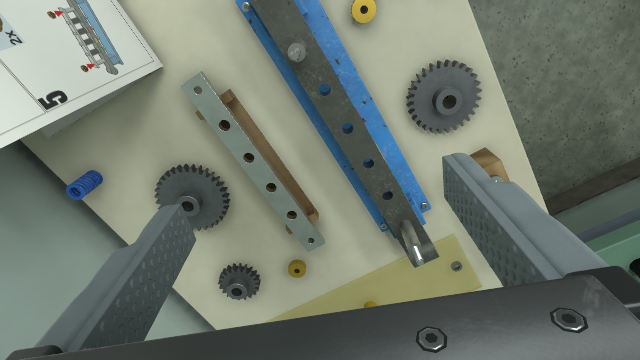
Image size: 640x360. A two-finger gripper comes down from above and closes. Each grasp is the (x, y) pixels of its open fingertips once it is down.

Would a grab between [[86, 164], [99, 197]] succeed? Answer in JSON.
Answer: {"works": true}

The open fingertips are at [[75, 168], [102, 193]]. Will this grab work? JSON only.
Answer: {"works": true}

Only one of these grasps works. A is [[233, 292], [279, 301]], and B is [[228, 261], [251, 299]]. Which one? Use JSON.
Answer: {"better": "B", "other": "slips"}

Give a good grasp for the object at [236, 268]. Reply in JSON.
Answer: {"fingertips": [[213, 273], [266, 285]]}

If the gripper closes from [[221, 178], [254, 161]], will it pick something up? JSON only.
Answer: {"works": false, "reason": "finger_hits_object"}

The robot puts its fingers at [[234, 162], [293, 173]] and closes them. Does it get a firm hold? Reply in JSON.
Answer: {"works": true}

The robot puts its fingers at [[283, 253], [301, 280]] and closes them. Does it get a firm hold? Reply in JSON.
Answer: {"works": true}

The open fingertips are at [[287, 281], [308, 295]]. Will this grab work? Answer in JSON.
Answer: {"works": false, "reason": "misses"}

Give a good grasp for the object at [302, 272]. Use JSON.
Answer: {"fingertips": [[281, 264], [312, 266]]}

